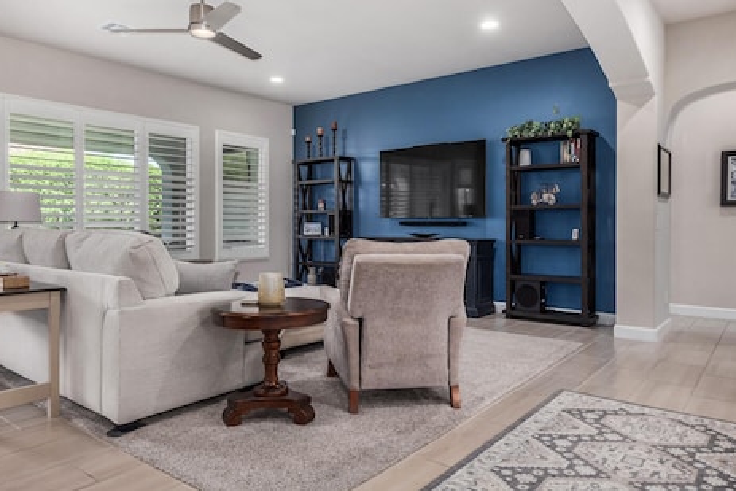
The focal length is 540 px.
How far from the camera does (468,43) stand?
214 inches

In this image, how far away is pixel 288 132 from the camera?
8178mm

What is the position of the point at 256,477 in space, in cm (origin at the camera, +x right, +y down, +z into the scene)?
(-44, 92, 219)

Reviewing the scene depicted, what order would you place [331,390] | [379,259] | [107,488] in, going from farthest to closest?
1. [331,390]
2. [379,259]
3. [107,488]

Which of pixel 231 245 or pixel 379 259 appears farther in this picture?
pixel 231 245

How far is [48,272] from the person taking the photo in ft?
10.4

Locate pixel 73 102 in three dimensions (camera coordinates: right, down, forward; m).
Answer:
(-3.13, -1.53, 5.71)

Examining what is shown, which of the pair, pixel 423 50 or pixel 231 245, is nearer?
pixel 423 50

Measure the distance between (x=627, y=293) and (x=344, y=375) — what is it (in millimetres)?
3042

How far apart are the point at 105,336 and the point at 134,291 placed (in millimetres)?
255

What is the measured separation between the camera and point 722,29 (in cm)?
467

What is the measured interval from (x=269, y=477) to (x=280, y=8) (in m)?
3.77

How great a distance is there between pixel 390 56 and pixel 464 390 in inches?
154

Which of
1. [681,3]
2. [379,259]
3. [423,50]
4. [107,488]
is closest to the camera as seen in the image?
[107,488]

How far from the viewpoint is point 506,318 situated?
580 centimetres

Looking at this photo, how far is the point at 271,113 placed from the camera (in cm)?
789

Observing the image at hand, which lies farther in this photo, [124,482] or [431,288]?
[431,288]

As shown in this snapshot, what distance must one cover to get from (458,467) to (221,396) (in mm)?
1506

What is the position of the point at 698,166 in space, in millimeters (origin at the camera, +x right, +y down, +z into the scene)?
(3536, -852, 5671)

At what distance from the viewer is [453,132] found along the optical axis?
662 cm

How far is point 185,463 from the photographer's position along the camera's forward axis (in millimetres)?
2321

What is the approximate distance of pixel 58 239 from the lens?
11.1 feet

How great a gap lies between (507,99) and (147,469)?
531 cm
